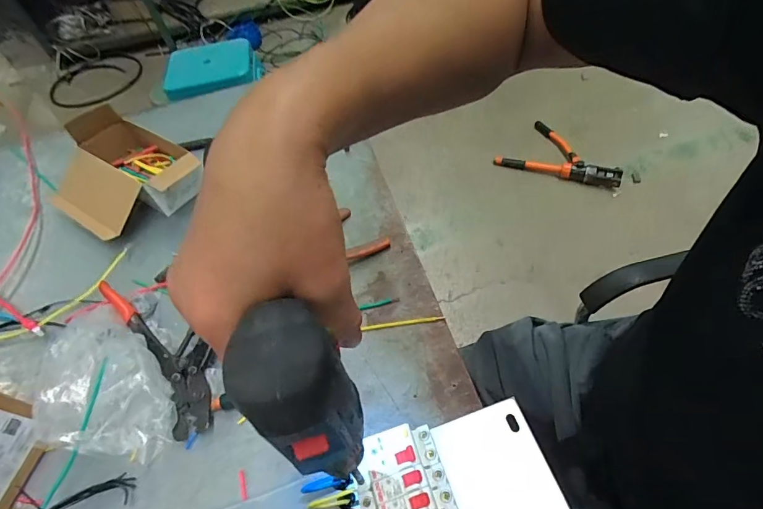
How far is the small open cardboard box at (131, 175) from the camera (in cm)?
66.1
